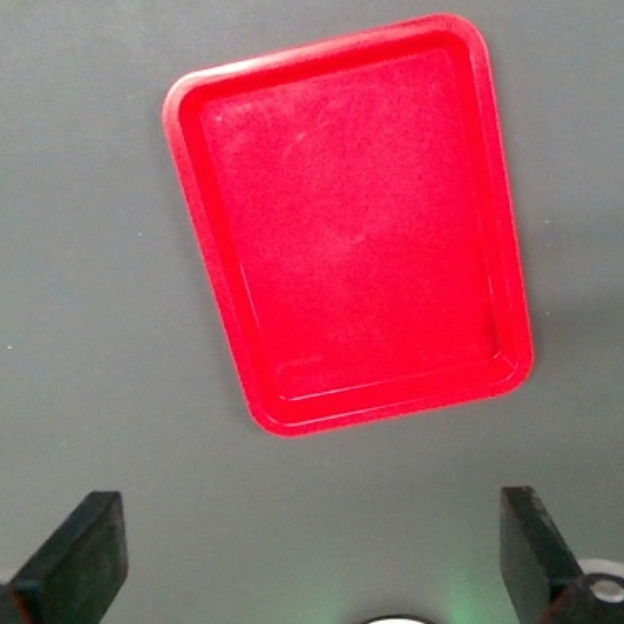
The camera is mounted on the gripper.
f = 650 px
The distance from the fingertips to the red tray at [351, 214] is 42.2 cm.
